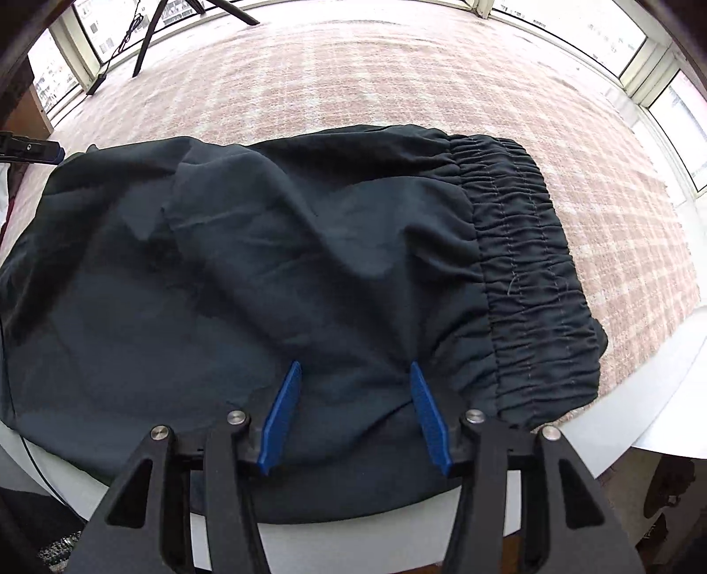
How far is pixel column 292, row 251 from me, looking through this camera? 14.5 cm
How far is pixel column 549, row 397 from me, looking through this camera? 12.0 cm
How far is pixel column 470, row 369 from me, looking through this camera? 13.4 cm
How far is pixel column 454, row 321 from me, looking through this camera? 14.2 cm
